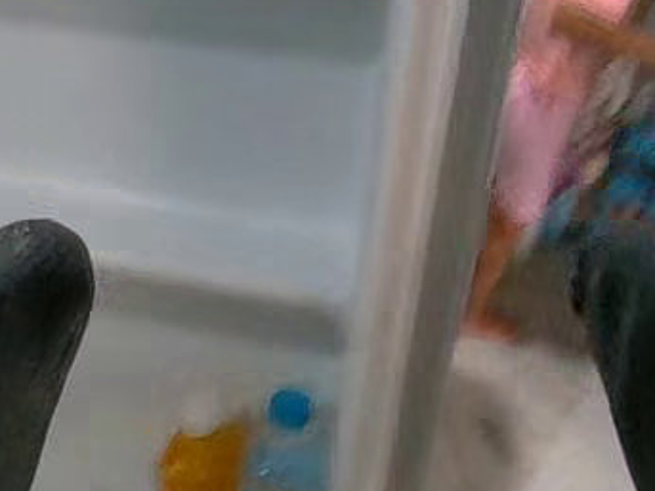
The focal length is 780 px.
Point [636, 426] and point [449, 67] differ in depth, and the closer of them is point [636, 426].
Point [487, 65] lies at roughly forty-three centimetres from the camera.
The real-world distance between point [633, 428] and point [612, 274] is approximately two centimetres.
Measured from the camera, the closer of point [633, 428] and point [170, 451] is point [633, 428].
